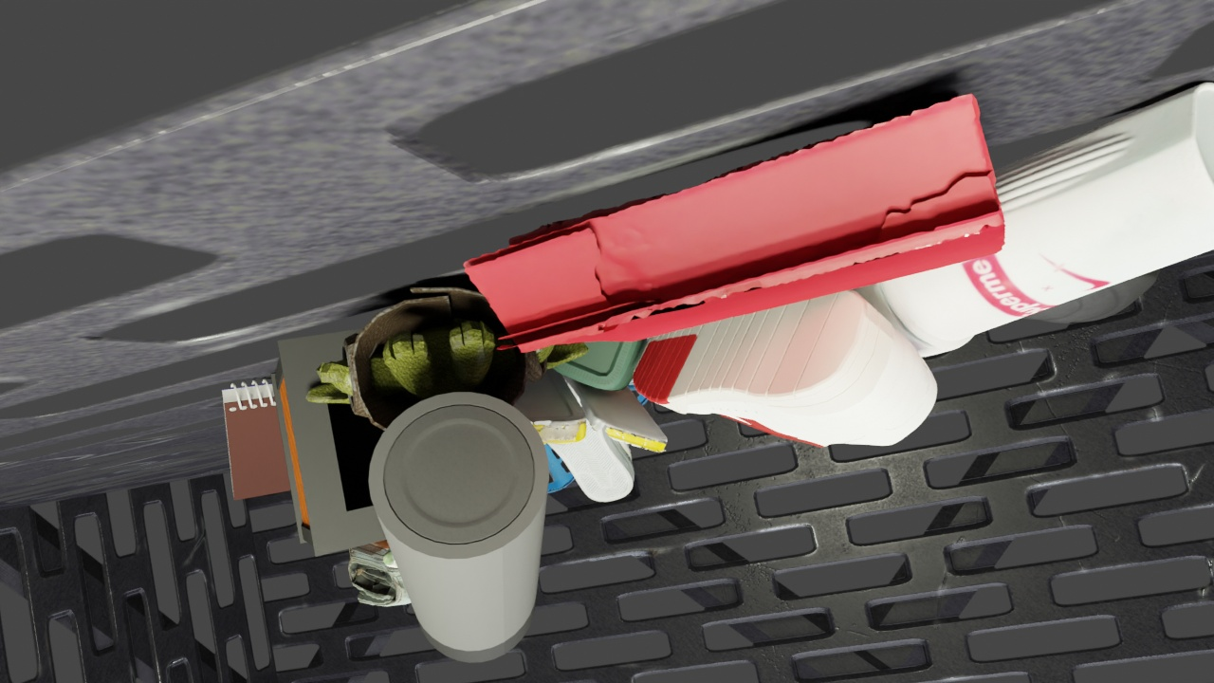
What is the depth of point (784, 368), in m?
0.52
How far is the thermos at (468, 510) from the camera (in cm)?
50.2
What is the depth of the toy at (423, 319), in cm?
51.5
